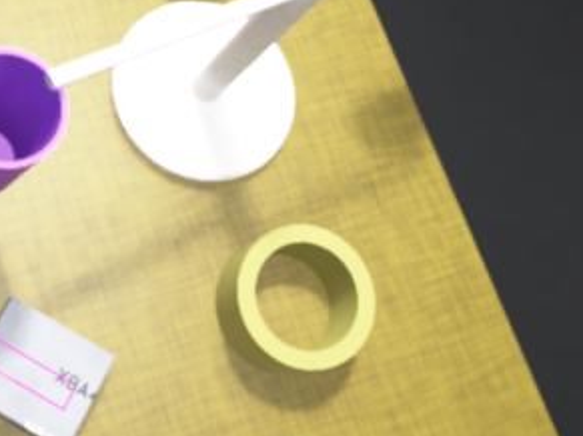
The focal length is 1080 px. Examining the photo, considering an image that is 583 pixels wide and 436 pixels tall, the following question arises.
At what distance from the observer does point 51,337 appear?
0.711 meters

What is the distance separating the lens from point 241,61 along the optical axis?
2.397 ft

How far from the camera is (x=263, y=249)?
0.762 m

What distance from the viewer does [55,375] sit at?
707 millimetres

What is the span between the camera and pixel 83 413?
0.709m

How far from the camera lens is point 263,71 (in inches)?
32.77

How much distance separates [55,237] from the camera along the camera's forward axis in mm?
755

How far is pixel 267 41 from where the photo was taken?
697 millimetres
